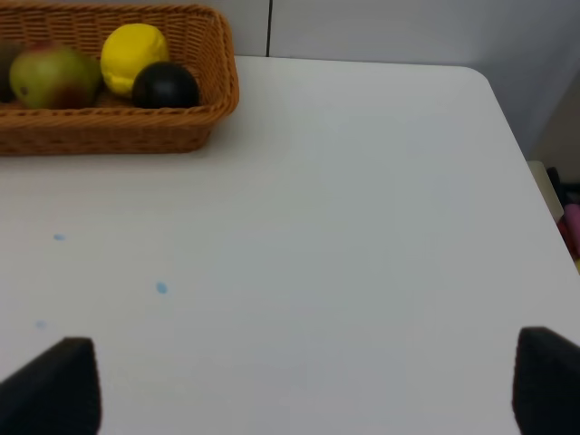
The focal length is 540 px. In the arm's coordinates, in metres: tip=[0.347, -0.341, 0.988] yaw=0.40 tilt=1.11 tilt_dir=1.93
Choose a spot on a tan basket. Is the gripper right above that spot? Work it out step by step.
Tan basket: at (111, 127)
Where the gripper would land: below the picture
Offset right in the picture: about -0.142 m
Offset up in the picture: about 0.322 m
Picture right, in the arm's axes = (cos(yaw), sin(yaw)) = (cos(0.40), sin(0.40)) = (0.921, 0.389)
Picture up, in the arm's axes = (-sin(yaw), cos(yaw)) = (-0.389, 0.921)
Move = offset right * picture right + offset up * picture up = -0.142 * (0.921, 0.389) + 0.322 * (-0.389, 0.921) = (-0.256, 0.241) m
Goal = tip + move = (0.347, -0.341) + (-0.256, 0.241) = (0.091, -0.100) m
Distance to move = sqrt((-0.256)^2 + 0.241^2) = 0.352 m
Lined up (within 0.02 m)? 0.352 >= 0.02, so no
